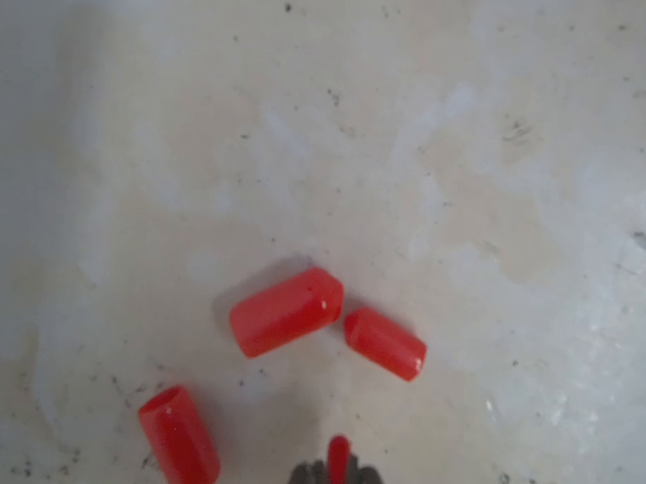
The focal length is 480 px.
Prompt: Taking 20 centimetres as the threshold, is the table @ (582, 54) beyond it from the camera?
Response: No.

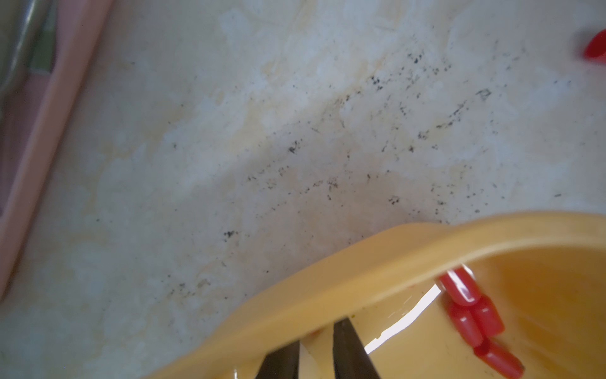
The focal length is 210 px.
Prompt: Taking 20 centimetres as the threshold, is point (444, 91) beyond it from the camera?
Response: No.

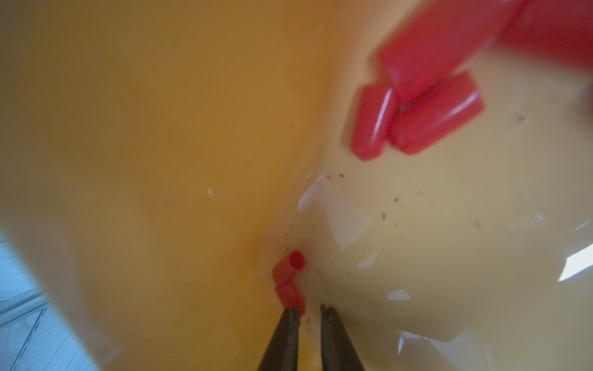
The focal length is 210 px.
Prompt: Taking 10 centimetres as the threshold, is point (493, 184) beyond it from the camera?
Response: No.

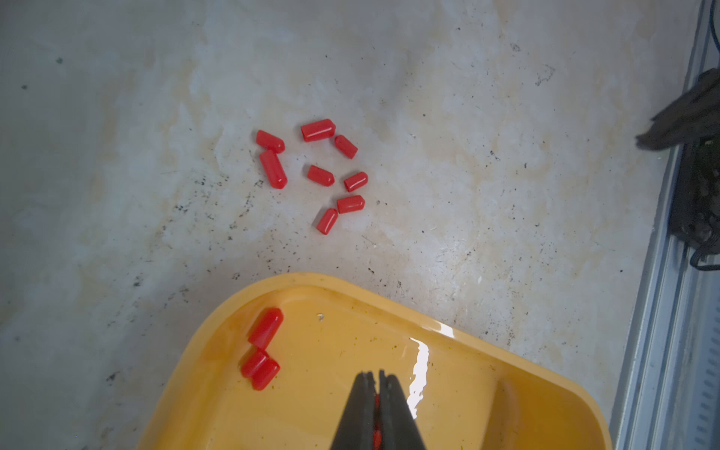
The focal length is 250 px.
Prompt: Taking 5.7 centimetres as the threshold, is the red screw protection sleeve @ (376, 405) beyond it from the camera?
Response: Yes.

